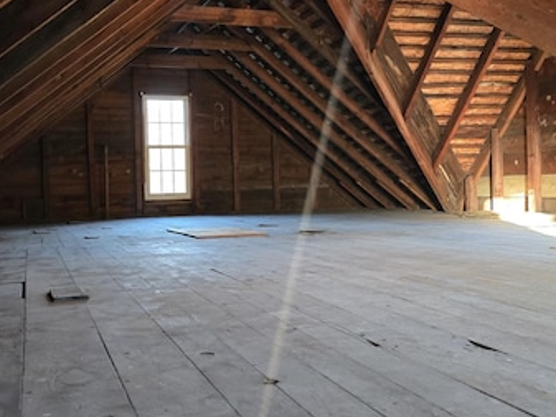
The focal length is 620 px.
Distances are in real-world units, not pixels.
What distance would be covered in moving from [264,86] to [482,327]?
8243 mm

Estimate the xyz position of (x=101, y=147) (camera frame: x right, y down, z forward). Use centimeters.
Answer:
(-302, -105, 1053)

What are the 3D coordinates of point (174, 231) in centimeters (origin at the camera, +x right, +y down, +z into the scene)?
(-121, 26, 727)

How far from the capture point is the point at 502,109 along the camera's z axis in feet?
28.0

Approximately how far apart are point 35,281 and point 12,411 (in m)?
2.27

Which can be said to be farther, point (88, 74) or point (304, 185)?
point (304, 185)

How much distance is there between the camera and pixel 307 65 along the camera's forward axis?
7.91 meters

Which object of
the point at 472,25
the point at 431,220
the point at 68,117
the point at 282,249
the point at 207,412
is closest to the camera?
the point at 207,412

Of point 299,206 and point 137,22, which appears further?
point 299,206

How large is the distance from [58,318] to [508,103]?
291 inches

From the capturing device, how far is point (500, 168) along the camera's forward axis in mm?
8796

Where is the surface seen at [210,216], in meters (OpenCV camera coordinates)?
(-1.10, 0.12, 10.15)

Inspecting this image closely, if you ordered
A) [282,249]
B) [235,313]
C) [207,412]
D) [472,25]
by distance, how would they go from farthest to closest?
[472,25] → [282,249] → [235,313] → [207,412]

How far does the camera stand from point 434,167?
8.04 m

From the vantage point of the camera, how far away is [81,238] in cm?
673

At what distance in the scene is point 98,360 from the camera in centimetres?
202

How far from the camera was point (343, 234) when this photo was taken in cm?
642

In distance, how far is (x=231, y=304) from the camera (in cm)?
288

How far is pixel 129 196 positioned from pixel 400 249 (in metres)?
6.80

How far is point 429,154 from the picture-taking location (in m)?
7.84

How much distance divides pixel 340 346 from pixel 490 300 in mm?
1065

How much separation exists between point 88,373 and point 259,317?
2.86ft
